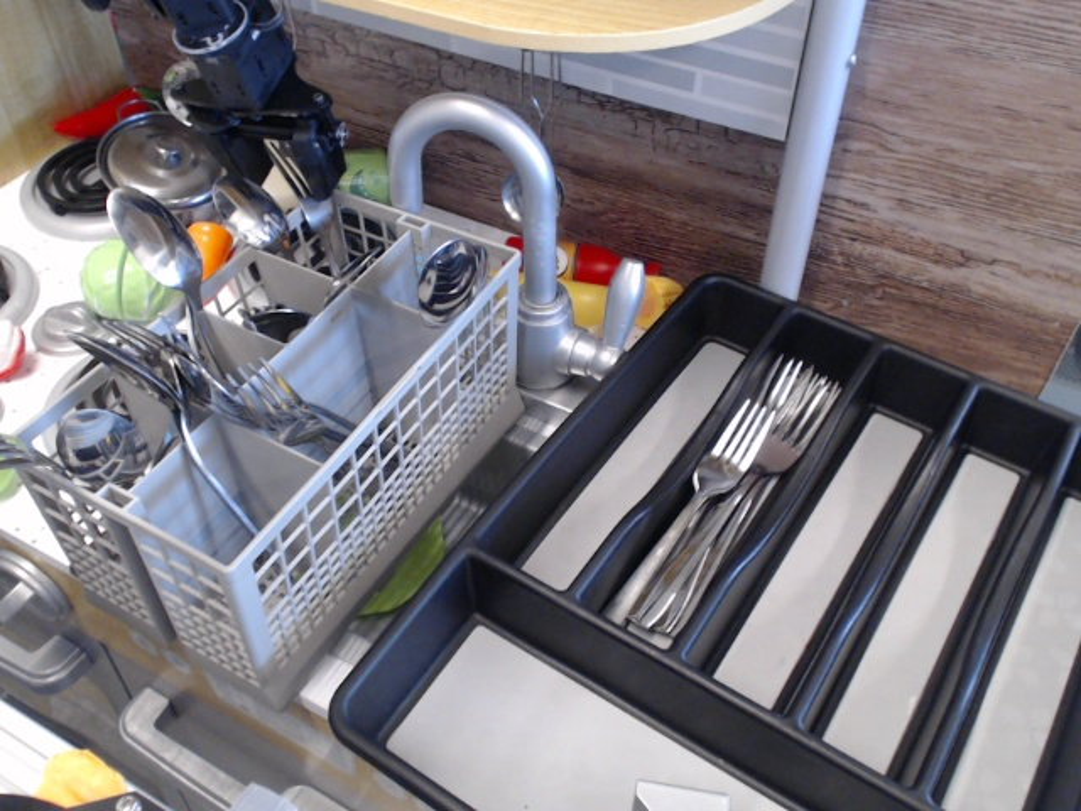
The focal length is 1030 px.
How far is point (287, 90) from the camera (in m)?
0.55
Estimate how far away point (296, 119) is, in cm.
56.7
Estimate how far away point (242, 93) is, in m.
0.54
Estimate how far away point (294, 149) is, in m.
0.56
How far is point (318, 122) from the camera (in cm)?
55.7
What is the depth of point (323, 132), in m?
0.56
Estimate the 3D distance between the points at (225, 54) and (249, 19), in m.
0.02
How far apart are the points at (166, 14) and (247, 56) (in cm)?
4.2
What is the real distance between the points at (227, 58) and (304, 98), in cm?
4.4
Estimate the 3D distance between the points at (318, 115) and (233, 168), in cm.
7.2
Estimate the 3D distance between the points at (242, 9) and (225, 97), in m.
0.05
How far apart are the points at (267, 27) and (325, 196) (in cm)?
9.6
